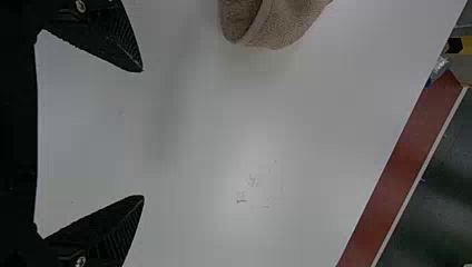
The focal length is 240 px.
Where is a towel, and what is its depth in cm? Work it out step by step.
Position in the image: (264, 23)
Opposite edges: (222, 25), (311, 25)
Size in pixels = 311 - 222 = 89 px
True size ≈ 8.9 cm
Distance from the camera = focal length * true size / size in pixels = 240 * 8.9 / 89 = 24.0 cm
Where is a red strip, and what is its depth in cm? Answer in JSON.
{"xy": [438, 97], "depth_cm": 222.3}
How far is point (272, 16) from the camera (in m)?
0.217
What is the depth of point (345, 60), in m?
0.359
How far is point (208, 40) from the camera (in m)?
0.255
